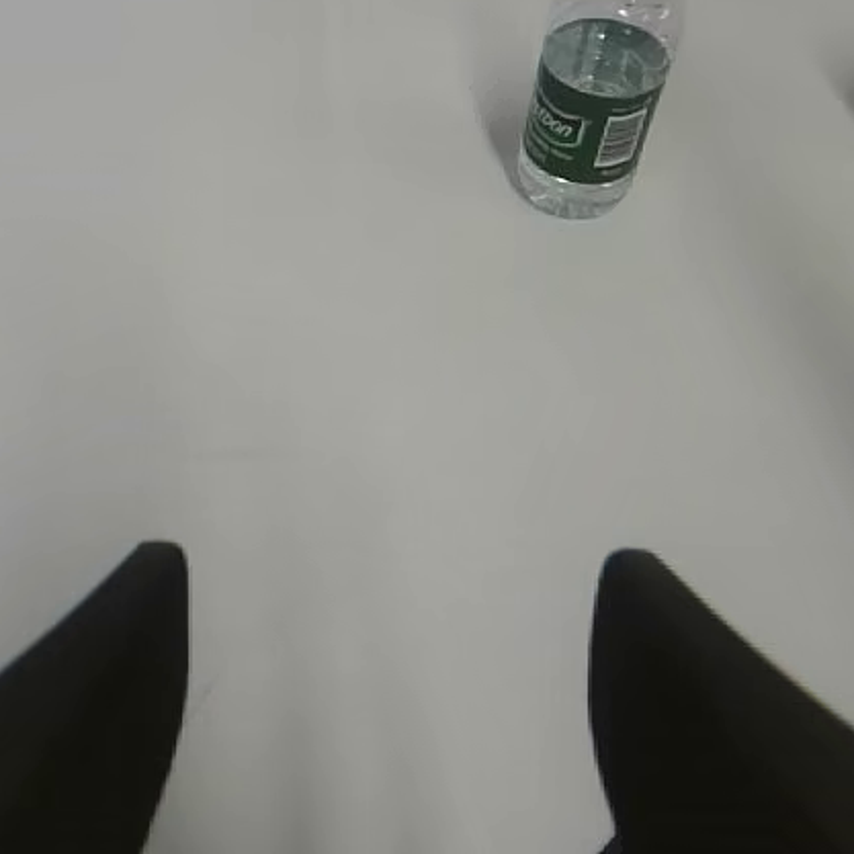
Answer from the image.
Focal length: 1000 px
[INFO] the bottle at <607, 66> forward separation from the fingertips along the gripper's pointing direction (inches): 14
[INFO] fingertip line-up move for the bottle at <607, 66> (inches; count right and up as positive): 4, 1
